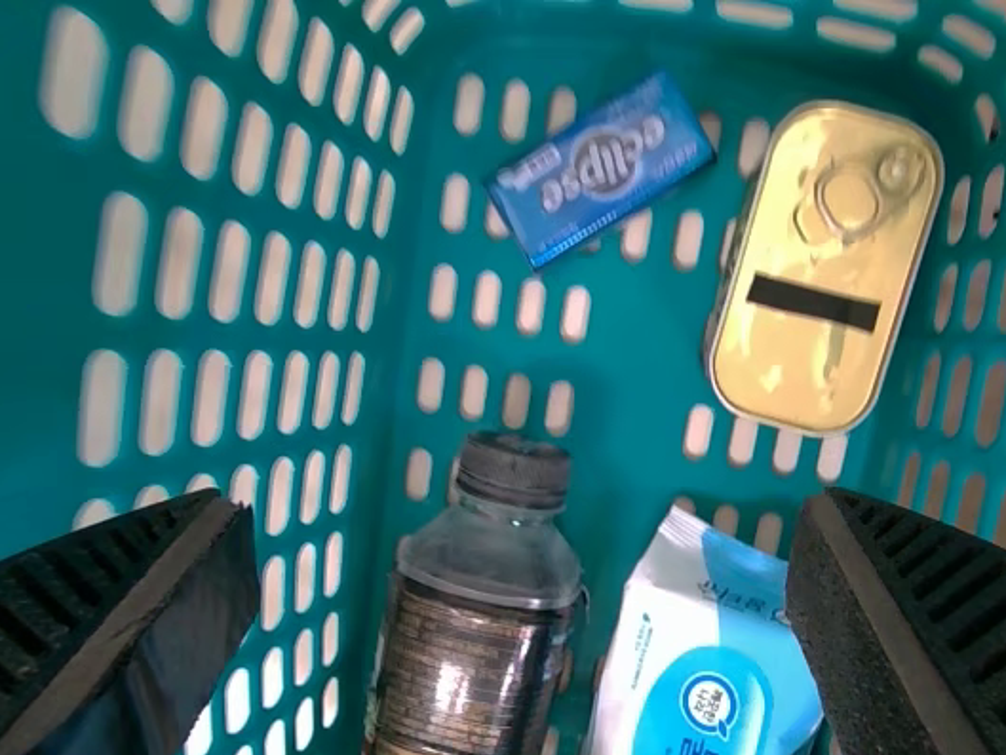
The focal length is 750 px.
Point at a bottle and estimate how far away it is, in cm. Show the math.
Location: (487, 580)
Opposite edges: (379, 645), (553, 686)
Apparent span = sqrt((553 - 379)^2 + (686 - 645)^2) = 179 px
Physical span: about 6.1 cm
Depth = focal length * physical span / apparent span = 750 * 6.1 / 179 = 25.6 cm
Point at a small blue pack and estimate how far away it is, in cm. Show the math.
Location: (639, 143)
Opposite edges: (509, 225), (693, 113)
Apparent span = sqrt((693 - 509)^2 + (225 - 113)^2) = 215 px
Physical span: about 7.4 cm
Depth = focal length * physical span / apparent span = 750 * 7.4 / 215 = 25.8 cm
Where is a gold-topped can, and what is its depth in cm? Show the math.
Location: (830, 238)
Opposite edges: (772, 423), (870, 111)
Apparent span = sqrt((870 - 772)^2 + (423 - 111)^2) = 327 px
Physical span: about 10.1 cm
Depth = focal length * physical span / apparent span = 750 * 10.1 / 327 = 23.2 cm
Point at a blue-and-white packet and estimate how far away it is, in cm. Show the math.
Location: (708, 717)
Opposite edges: (599, 689), (810, 738)
Apparent span = sqrt((810 - 599)^2 + (738 - 689)^2) = 217 px
Physical span: about 7.5 cm
Depth = focal length * physical span / apparent span = 750 * 7.5 / 217 = 25.9 cm
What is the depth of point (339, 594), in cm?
29.1
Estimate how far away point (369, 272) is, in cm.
26.3
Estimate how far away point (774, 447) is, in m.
0.295
